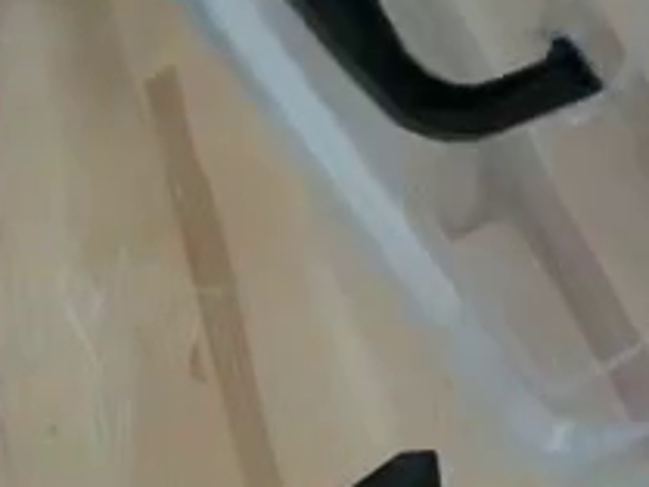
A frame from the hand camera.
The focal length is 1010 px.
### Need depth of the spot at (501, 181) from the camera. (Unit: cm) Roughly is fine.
Depth: 34 centimeters.

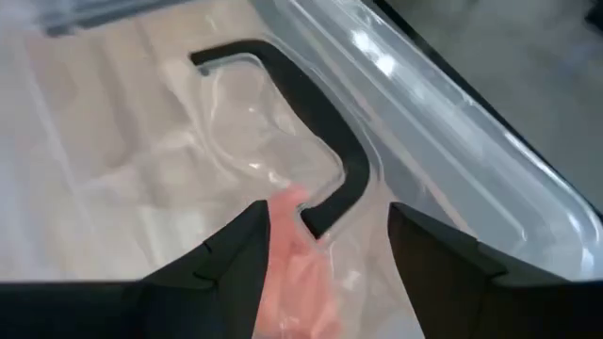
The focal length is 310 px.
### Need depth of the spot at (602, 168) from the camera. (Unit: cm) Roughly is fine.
Depth: 133 centimeters.

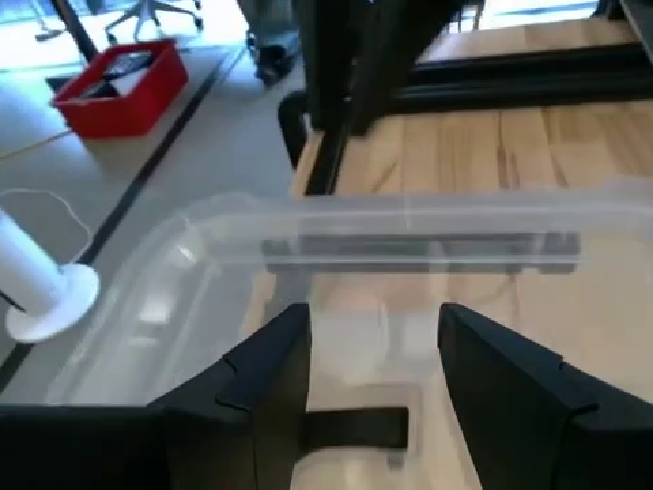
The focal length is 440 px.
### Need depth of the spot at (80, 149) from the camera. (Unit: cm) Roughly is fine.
Depth: 209 centimeters.

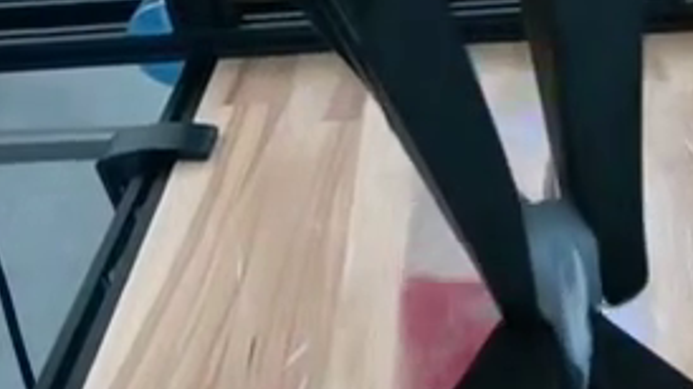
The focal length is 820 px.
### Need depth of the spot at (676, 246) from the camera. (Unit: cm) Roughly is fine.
Depth: 35 centimeters.

